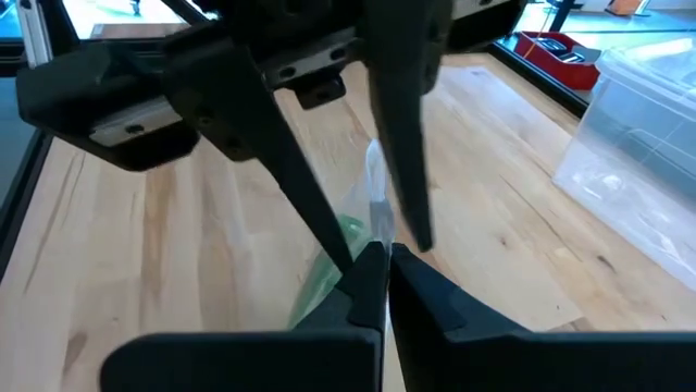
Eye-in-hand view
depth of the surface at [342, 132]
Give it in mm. 463mm from the camera.
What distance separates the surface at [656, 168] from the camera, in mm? Close to 338mm.
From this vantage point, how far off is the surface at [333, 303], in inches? Close to 3in.
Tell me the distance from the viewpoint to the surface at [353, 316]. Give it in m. Its depth is about 0.06m.
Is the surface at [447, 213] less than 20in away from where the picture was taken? Yes
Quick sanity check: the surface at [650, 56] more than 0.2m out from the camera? Yes
